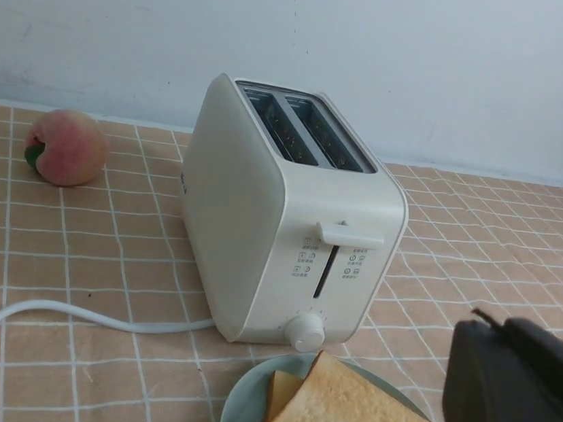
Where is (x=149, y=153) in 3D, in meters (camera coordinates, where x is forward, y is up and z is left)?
(0.714, 0.067, 0.155)

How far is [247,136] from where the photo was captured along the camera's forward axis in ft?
1.54

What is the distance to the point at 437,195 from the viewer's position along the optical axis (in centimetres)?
92.3

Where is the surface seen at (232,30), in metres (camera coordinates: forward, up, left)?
(0.772, 0.227, 0.061)

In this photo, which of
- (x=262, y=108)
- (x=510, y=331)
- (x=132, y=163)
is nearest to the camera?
(x=510, y=331)

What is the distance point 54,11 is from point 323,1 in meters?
0.33

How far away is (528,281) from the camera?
788 mm

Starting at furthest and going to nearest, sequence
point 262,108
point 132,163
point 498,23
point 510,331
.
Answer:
point 498,23, point 132,163, point 262,108, point 510,331

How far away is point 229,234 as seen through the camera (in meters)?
0.48

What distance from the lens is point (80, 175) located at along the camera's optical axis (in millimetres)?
593

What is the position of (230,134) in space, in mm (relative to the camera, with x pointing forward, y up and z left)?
(499, 63, 41)

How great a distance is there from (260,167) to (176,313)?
15.4cm

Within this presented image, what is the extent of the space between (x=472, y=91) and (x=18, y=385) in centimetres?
77.9

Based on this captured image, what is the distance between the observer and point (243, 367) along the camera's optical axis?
48.4cm

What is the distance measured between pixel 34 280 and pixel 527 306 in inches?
21.51

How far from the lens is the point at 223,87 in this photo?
531mm

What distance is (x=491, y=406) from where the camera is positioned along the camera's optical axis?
3.52 inches

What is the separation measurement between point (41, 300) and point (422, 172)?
2.194ft

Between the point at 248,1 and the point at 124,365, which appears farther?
the point at 248,1

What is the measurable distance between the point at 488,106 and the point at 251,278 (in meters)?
0.67

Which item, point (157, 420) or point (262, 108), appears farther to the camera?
point (262, 108)

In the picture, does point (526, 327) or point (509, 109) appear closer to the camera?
point (526, 327)

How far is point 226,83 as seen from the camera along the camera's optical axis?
530mm
